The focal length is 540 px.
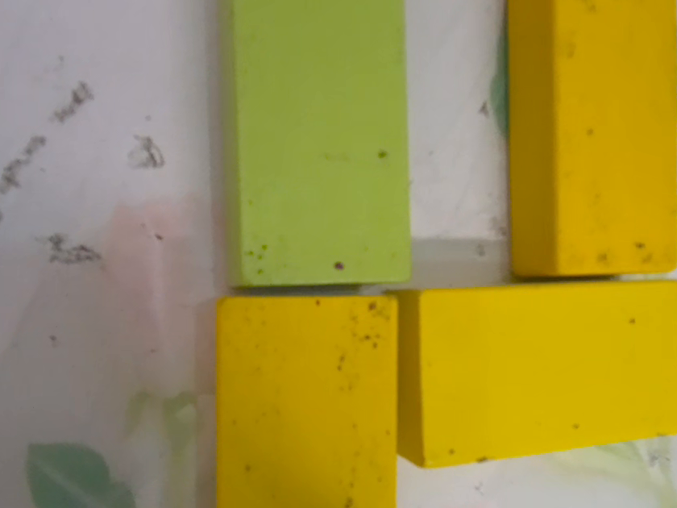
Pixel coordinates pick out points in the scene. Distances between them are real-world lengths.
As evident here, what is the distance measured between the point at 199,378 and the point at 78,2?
6.3cm

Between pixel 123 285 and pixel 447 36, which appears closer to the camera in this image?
pixel 123 285

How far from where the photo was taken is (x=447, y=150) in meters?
0.115

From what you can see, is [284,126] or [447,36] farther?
[447,36]

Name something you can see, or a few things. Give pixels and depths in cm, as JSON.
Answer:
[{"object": "long yellow block", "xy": [306, 446], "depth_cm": 8.4}, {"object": "green block", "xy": [315, 84], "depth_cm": 9.1}]

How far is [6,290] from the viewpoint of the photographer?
0.086 m

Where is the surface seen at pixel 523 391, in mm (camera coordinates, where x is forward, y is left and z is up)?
(100, -34, -24)

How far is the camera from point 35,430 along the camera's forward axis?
0.280 ft

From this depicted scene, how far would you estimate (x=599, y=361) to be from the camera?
0.106 meters

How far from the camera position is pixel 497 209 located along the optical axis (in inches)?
4.64

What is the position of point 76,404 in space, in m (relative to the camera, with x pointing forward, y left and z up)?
(0.088, 0.045, -0.024)

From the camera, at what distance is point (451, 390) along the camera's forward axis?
3.75 inches

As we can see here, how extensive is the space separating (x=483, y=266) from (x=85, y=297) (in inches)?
3.07

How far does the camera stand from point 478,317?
98 mm

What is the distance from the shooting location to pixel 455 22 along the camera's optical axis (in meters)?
0.117

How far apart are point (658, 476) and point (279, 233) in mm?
108

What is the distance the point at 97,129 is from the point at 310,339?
4.9 cm

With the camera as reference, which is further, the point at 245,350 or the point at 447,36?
the point at 447,36
